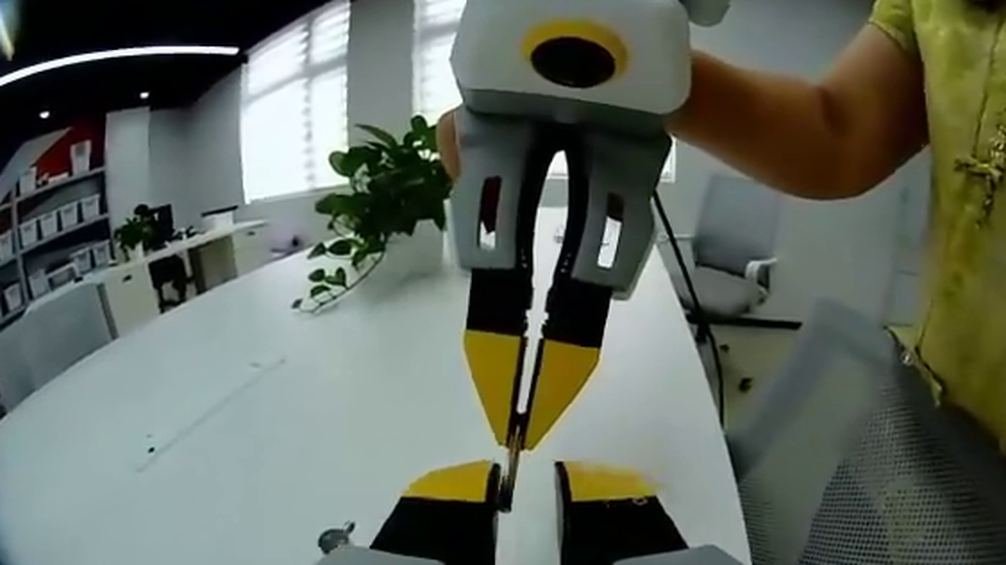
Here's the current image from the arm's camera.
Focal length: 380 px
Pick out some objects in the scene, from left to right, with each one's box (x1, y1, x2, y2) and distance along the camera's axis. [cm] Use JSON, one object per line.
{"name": "green potted plant", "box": [307, 116, 450, 309], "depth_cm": 70.3}
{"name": "silver metal bolt", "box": [318, 522, 356, 554], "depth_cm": 15.3}
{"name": "gray mesh chair", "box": [658, 175, 781, 320], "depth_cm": 155.6}

